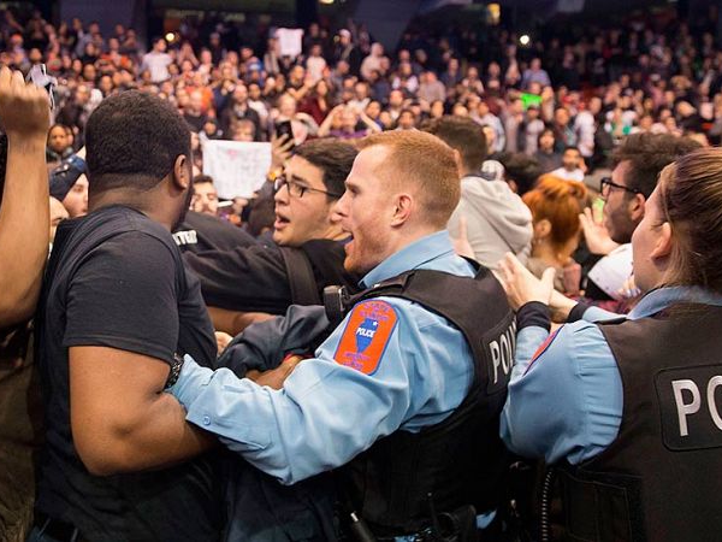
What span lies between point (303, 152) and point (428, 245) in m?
1.32

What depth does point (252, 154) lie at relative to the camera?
29.3ft

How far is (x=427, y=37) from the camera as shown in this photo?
71.9 ft

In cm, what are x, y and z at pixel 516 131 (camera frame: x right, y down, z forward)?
(274, -244, 1562)

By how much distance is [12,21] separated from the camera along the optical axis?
55.9 ft

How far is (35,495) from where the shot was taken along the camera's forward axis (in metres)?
2.19

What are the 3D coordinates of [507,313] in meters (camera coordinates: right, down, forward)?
(0.37, 0.11, 2.26)

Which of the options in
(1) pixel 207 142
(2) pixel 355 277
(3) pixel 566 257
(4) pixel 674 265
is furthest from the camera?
(1) pixel 207 142

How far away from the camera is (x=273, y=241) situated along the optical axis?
3.87 meters

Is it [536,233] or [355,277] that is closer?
[355,277]

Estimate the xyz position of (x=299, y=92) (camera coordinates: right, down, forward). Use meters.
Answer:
(-1.03, -2.96, 14.76)

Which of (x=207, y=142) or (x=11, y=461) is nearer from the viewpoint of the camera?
(x=11, y=461)

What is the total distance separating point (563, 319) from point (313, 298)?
0.84 metres

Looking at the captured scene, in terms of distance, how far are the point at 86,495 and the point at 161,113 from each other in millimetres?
915

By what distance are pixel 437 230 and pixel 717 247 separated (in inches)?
30.2

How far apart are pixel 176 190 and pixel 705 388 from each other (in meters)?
1.29

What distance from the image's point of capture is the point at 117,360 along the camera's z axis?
5.77 ft

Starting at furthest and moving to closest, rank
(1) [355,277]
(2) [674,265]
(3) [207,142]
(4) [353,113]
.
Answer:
(4) [353,113] → (3) [207,142] → (1) [355,277] → (2) [674,265]

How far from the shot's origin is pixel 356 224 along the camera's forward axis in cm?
232

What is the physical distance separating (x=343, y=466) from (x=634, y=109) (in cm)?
1671

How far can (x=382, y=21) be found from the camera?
77.4ft

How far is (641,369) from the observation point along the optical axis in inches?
68.5

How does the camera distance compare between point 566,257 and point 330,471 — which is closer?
point 330,471
